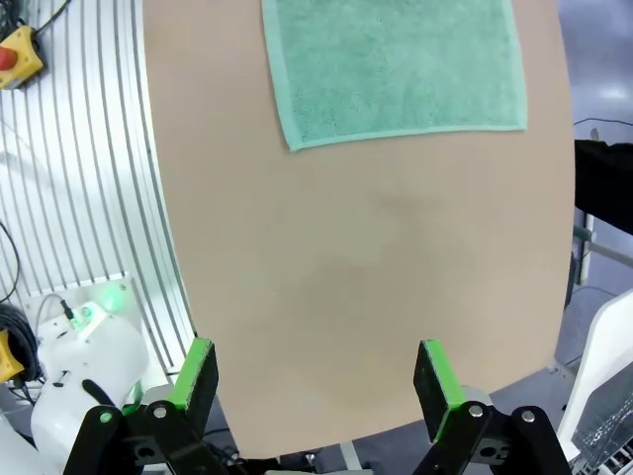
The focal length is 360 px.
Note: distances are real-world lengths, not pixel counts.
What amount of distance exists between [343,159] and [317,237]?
0.093 meters

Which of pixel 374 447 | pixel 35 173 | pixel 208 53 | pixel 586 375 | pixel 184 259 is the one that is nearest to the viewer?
pixel 208 53

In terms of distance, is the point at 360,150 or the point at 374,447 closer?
the point at 360,150

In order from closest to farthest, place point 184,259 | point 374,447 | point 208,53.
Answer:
point 208,53
point 184,259
point 374,447

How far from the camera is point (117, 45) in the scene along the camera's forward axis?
0.418 meters

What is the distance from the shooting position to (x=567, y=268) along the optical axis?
20.21 inches

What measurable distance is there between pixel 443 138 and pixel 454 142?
0.017 m

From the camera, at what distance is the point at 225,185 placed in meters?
0.376

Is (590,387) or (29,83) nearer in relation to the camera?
(29,83)

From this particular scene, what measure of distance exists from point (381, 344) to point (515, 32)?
48.4 cm

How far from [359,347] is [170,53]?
428 mm

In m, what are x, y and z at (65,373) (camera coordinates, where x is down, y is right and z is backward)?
(0.165, -0.323, -0.355)

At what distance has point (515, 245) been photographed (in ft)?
1.548

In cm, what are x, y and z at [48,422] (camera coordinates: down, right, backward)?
(19.8, -30.0, -28.0)

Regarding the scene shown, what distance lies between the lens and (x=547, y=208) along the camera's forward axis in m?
0.469

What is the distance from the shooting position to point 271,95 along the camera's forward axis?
14.17 inches

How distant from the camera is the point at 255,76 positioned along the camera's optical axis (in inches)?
13.83

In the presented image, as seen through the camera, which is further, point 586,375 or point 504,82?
point 586,375

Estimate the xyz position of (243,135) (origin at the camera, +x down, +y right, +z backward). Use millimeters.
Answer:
(-117, -80, -366)

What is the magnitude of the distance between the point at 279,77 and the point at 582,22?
2.080 m

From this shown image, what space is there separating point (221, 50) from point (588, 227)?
207.9 cm

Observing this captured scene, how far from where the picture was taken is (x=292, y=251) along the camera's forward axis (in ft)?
1.345

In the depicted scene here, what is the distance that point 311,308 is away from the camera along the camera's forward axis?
1.424 feet
